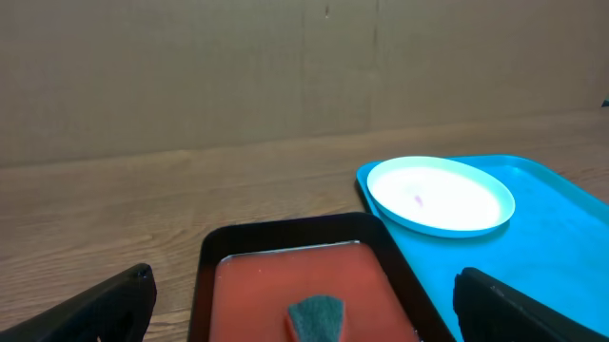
lateral offset of the black-rimmed red tray @ [276, 271] from the gripper fingers, in mm? left by 30 mm
The black-rimmed red tray @ [276, 271] — how far ahead of the fingertips along the approach axis, in mm? 167 mm
